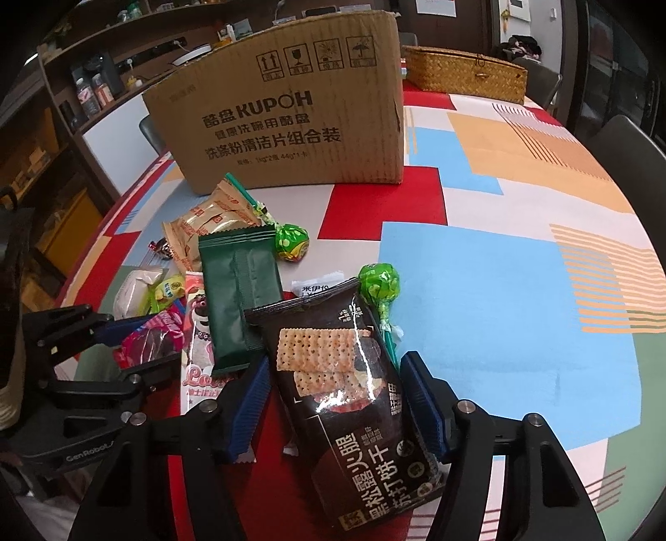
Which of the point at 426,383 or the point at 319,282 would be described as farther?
the point at 319,282

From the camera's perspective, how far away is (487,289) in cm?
14.4

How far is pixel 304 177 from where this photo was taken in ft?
0.721

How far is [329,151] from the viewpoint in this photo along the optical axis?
190 mm

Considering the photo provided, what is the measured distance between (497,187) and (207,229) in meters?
0.255

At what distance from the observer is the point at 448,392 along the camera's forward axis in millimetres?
81

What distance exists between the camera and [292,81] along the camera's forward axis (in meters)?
0.137

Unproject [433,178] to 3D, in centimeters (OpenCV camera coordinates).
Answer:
(8.9, -9.9, 21.0)

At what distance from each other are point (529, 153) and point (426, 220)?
218 millimetres

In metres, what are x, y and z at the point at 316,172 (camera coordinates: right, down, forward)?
(-0.019, -0.102, 0.214)

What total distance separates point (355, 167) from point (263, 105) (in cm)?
9.4

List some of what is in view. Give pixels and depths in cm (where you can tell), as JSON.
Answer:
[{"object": "black cracker packet", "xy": [354, 400], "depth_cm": 9.8}, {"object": "wicker basket", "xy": [462, 75]}, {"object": "green packet", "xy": [237, 300], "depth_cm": 14.0}]

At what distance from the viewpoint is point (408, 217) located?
187 millimetres

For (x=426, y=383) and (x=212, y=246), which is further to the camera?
(x=212, y=246)

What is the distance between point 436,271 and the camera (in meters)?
0.157

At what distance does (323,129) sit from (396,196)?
8.2cm

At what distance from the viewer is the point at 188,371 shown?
0.127 meters

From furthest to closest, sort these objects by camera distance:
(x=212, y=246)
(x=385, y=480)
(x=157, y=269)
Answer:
1. (x=157, y=269)
2. (x=212, y=246)
3. (x=385, y=480)
